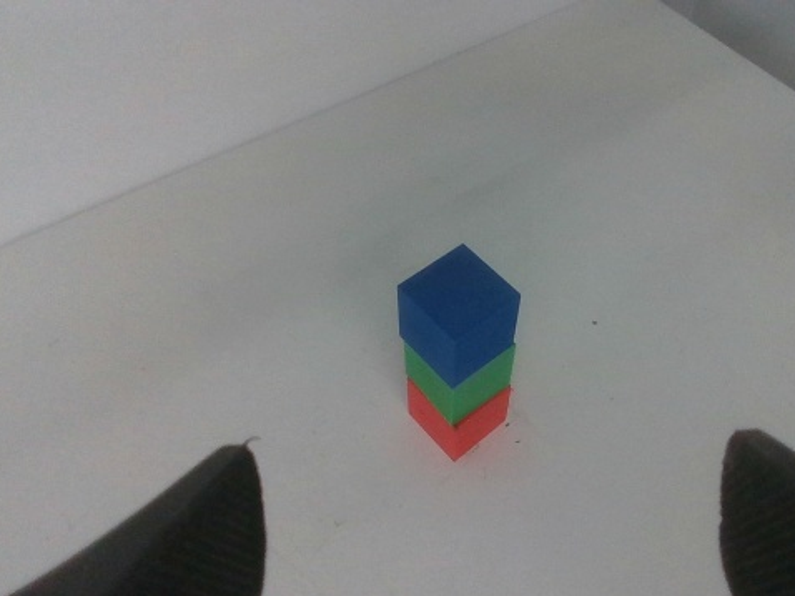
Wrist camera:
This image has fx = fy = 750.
fingertip distance (the blue cube): 30.4 centimeters
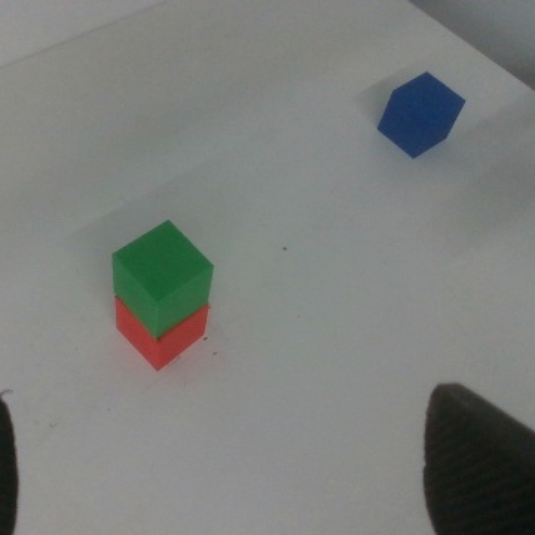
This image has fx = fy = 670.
fingertip distance (the green cube): 32.7 centimeters
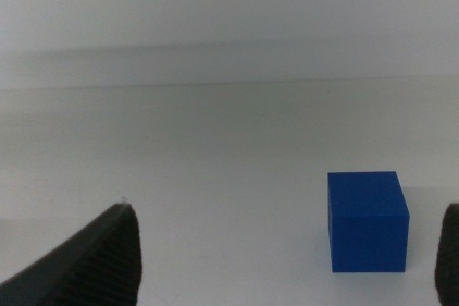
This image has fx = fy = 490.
fingertip distance (the blue cube): 21.6 centimeters
